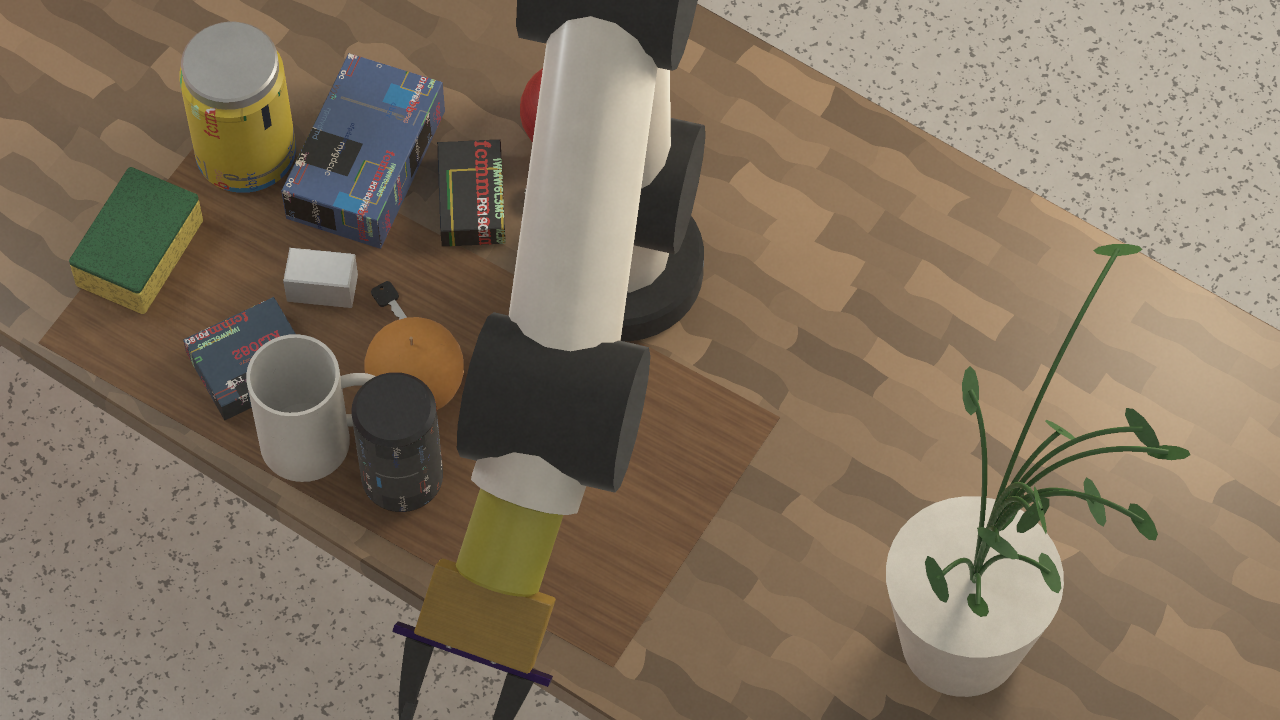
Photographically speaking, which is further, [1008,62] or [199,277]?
[1008,62]

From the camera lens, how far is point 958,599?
261.8 centimetres

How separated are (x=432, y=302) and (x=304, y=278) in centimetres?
11.0

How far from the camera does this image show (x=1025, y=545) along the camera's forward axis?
264.0 cm

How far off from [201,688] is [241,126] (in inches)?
31.83

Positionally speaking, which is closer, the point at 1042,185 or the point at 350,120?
the point at 350,120

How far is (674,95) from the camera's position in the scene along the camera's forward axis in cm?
298.0

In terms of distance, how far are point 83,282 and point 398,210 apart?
26.9cm

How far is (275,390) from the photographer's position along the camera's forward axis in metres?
2.794

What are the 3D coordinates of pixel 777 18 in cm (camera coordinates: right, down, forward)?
(15.2, -37.8, 383.4)

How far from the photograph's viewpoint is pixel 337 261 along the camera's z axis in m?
2.856

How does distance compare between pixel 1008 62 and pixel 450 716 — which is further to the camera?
pixel 1008 62

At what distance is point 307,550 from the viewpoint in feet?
11.547

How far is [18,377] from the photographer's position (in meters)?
3.614

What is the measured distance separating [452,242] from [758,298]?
0.854 feet

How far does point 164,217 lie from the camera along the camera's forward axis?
2871 millimetres

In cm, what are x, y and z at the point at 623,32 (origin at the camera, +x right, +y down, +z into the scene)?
(-1.2, -23.2, 245.1)
